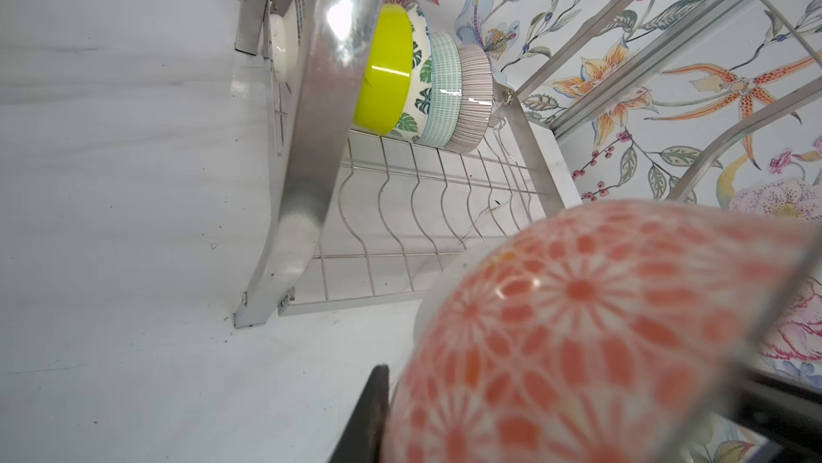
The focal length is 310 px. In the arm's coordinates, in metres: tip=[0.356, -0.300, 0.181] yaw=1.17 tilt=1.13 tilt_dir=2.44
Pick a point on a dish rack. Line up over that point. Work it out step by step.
Dish rack: at (314, 132)
Going straight down, the gripper lands at: (282, 410)
Offset right in the image ≈ -0.045 m (as if seen from straight overhead; perspective puts the point's pixel right of the landing spot)
Offset up in the image ≈ 0.070 m
Image right, in the arm's axes = (cos(yaw), sin(yaw)) = (cos(1.17), sin(1.17)) = (0.390, 0.921)
Image up, in the arm's axes = (-sin(yaw), cos(yaw)) = (-0.921, 0.390)
Move = offset right × image right + offset up × image up = -0.045 × (0.390, 0.921) + 0.070 × (-0.921, 0.390) = (-0.082, -0.014) m
Goal = tip + move = (0.356, -0.300) + (-0.082, -0.014) = (0.274, -0.314) m
Length of the move = √((-0.082)² + (-0.014)²) = 0.083 m
Lined up before the move (within 0.02 m)? 0.083 ≥ 0.02, so no
